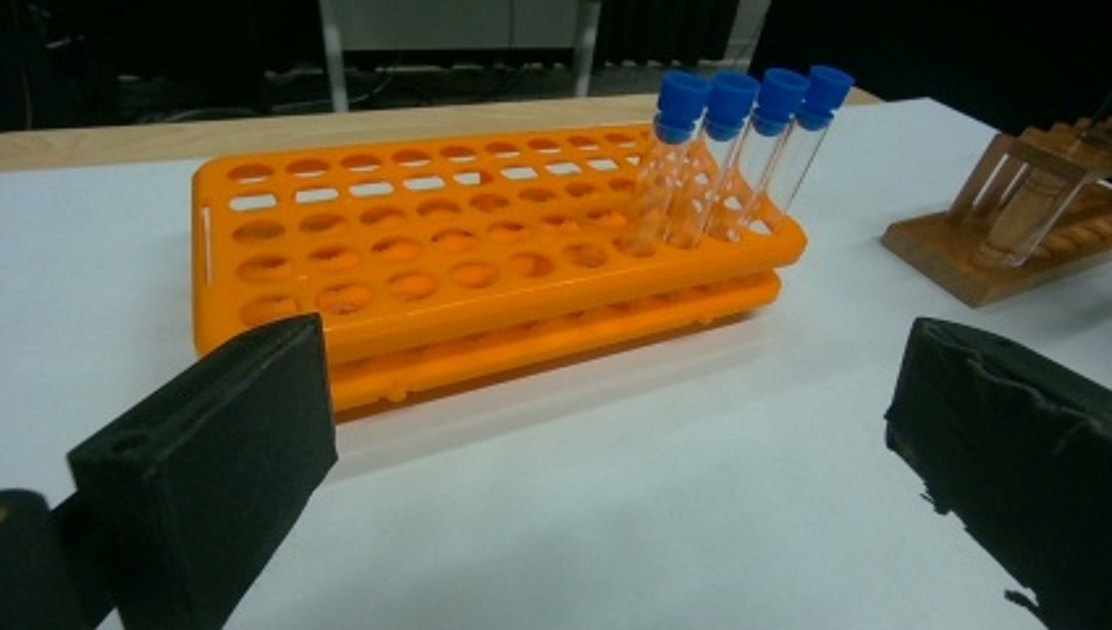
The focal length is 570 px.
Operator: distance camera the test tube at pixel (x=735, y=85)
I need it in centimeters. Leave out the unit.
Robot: 19.3
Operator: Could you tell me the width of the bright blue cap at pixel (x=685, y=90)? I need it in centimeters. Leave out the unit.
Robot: 1.4
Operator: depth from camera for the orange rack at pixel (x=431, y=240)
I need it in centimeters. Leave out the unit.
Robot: 21.8
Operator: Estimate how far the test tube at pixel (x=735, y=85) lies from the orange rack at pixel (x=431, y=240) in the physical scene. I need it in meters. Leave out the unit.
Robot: 0.122
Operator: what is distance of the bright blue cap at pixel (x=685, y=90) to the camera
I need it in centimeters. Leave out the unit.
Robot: 18.2
